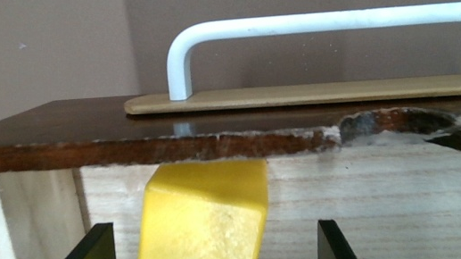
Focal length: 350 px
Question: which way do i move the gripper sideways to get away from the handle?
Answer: Left.

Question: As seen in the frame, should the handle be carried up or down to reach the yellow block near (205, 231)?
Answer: Down.

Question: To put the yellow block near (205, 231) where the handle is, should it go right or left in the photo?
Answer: Right.

